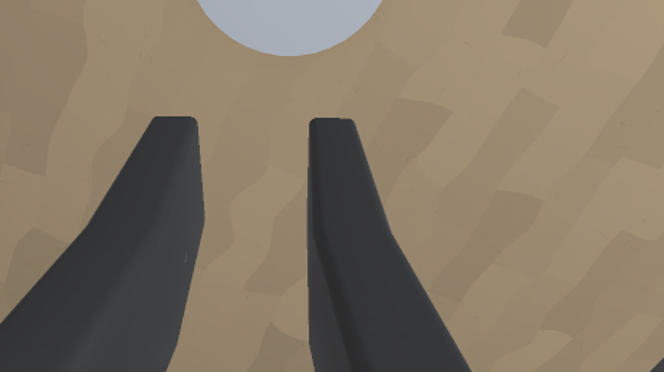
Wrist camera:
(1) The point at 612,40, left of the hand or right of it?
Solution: right
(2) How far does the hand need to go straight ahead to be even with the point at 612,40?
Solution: ~0.229 meters
